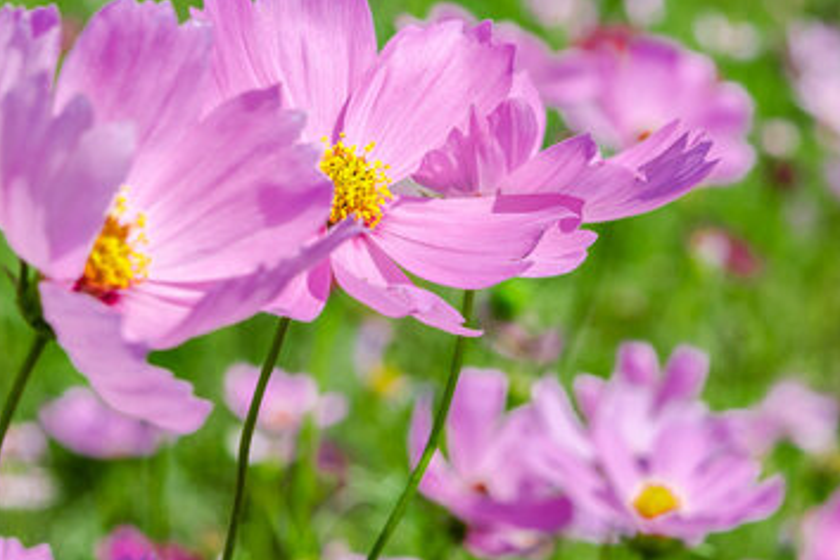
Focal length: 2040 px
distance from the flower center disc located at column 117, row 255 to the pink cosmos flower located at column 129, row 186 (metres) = 0.011
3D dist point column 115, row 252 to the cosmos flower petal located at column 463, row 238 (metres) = 0.058
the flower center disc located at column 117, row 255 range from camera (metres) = 0.315
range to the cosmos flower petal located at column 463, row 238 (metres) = 0.334
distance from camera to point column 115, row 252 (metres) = 0.315
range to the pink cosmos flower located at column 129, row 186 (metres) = 0.318
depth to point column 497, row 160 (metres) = 0.341
